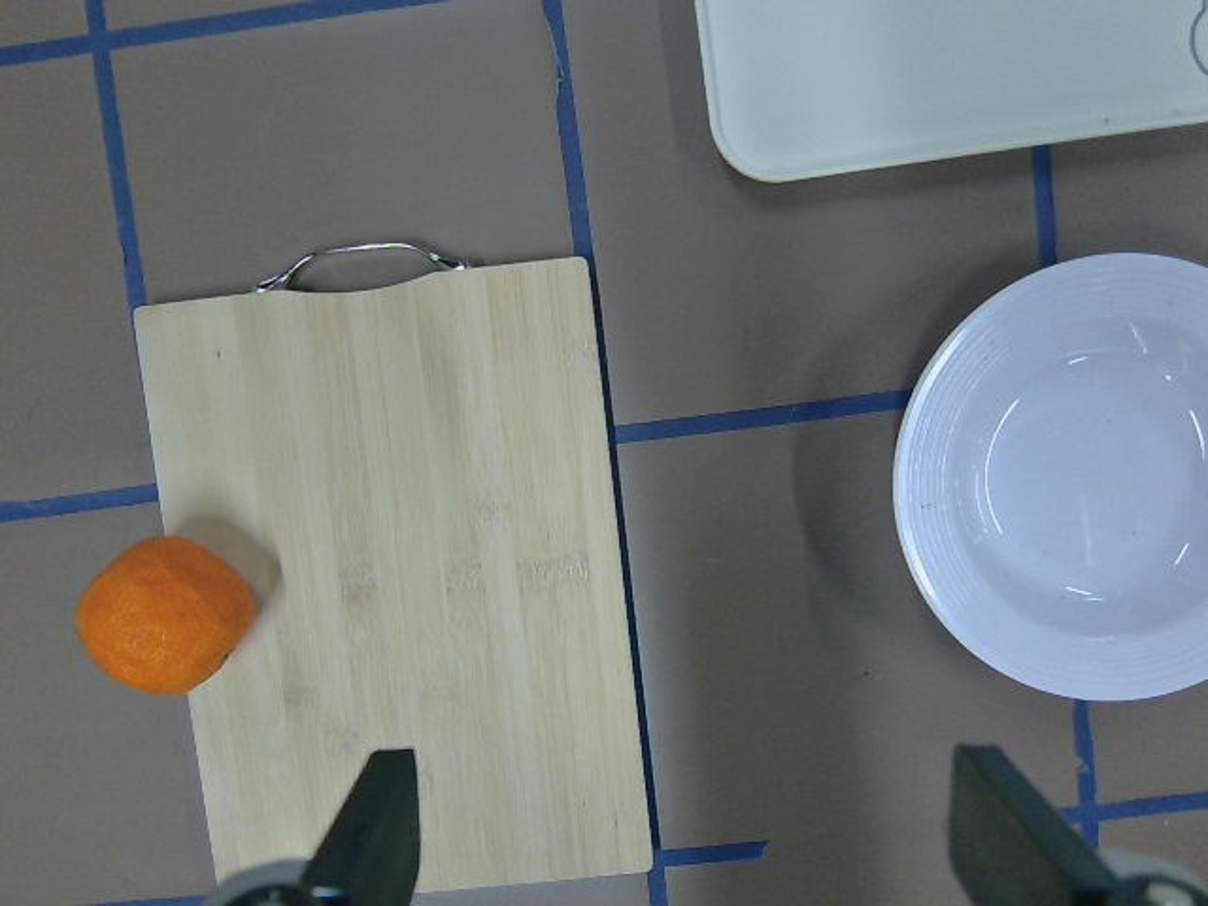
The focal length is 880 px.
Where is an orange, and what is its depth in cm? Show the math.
Location: (167, 614)
Endpoints: (107, 569), (222, 663)
Apparent size = √((222 - 107)² + (663 - 569)²) = 149 px
Actual size ≈ 7.1 cm
Depth = focal length · actual size / apparent size = 880 · 7.1 / 149 = 41.9 cm
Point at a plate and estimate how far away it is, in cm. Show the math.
Location: (1069, 474)
Endpoints: (1050, 267), (1050, 693)
Apparent size = 693 - 267 = 426 px
Actual size ≈ 21.3 cm
Depth = focal length · actual size / apparent size = 880 · 21.3 / 426 = 44.0 cm
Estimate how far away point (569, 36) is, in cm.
45.4
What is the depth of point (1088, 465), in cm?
45.7
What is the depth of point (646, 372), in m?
0.467
